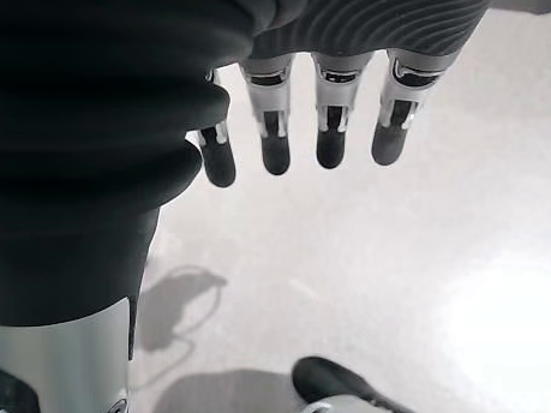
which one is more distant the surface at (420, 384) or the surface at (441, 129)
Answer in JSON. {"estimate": "surface at (441, 129)"}
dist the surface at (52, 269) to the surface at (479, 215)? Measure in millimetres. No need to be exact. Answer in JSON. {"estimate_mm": 598}
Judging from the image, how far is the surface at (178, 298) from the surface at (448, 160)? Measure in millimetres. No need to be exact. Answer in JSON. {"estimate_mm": 500}
